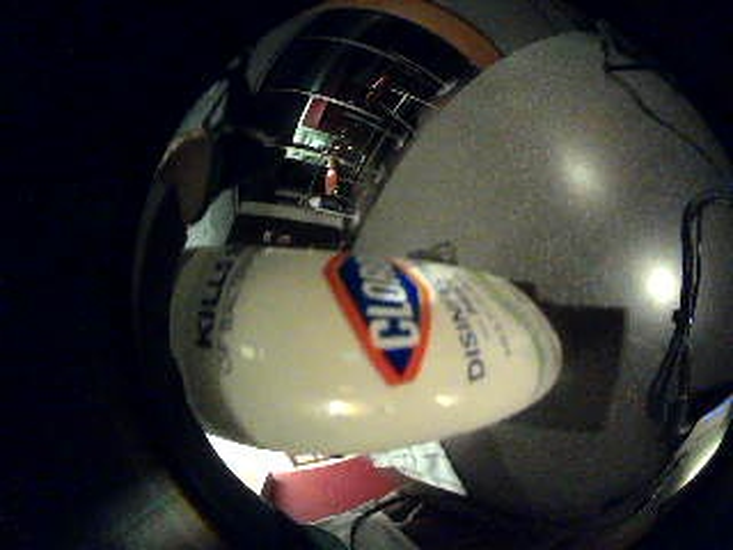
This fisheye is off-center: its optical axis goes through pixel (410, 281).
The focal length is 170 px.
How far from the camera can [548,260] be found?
0.115m

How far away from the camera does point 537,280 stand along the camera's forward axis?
12.2cm
